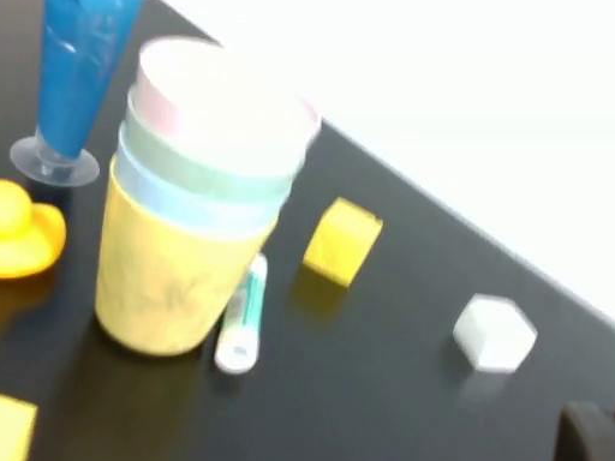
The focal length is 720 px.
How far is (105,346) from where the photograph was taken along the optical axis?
320 millimetres

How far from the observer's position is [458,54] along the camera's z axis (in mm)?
567

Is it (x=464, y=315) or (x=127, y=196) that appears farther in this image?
(x=464, y=315)

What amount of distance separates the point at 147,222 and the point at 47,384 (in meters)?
0.080

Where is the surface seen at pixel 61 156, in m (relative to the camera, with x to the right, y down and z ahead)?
(-0.133, -0.040, 0.398)

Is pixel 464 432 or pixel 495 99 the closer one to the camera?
pixel 464 432

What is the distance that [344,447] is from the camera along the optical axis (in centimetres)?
31.7

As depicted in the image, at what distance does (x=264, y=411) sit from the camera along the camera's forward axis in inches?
12.61

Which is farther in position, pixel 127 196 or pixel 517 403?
pixel 517 403

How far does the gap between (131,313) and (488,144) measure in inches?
13.85

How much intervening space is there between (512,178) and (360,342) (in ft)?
0.809

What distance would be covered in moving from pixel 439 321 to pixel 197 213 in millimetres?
201

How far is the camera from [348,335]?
382 millimetres

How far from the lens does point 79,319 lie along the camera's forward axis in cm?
32.9

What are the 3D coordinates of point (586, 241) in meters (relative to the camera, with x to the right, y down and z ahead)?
(0.206, 0.009, 0.537)

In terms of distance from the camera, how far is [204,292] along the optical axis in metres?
0.302

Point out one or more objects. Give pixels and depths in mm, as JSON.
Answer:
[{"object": "tube", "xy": [242, 318], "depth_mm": 343}]

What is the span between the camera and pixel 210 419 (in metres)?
0.306
